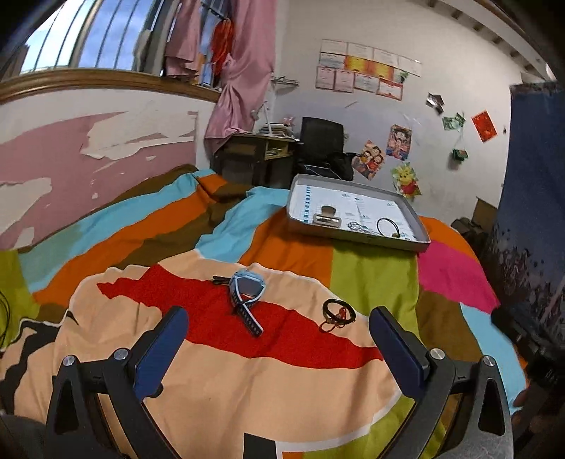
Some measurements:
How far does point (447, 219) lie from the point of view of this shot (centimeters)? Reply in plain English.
Point (447, 219) has a depth from the camera of 196.2 cm.
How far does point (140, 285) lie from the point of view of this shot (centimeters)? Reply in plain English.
Point (140, 285) has a depth from the camera of 28.9 cm.
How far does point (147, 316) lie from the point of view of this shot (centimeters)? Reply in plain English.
Point (147, 316) has a depth from the camera of 23.6 cm.
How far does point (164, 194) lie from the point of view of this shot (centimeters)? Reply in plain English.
Point (164, 194) has a depth from the camera of 82.6 cm.
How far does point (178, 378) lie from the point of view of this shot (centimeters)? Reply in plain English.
Point (178, 378) has a depth from the camera of 19.4 cm.
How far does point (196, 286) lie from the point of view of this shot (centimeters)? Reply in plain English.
Point (196, 286) has a depth from the camera of 33.4 cm.
